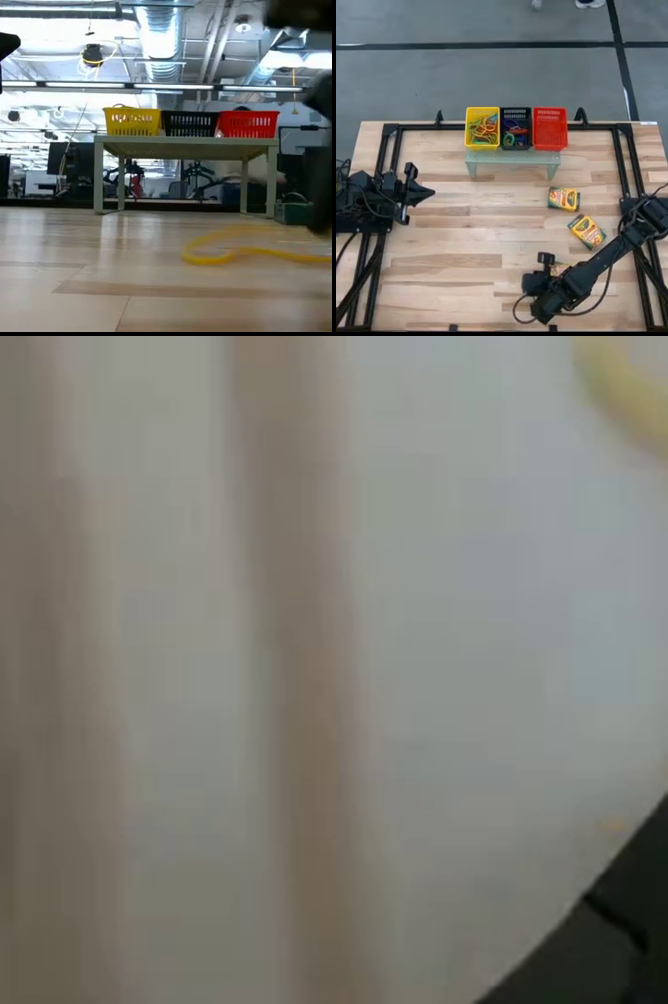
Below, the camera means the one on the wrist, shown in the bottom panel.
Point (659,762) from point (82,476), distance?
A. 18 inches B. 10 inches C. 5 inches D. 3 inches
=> D
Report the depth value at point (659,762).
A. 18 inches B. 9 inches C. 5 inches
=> C
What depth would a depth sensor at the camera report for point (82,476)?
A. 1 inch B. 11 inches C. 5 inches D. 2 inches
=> C
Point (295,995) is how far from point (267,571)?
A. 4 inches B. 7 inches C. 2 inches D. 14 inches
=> C
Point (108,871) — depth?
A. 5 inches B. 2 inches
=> A
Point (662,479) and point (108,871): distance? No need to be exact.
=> 3 inches.
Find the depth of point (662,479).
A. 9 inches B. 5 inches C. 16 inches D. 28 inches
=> B
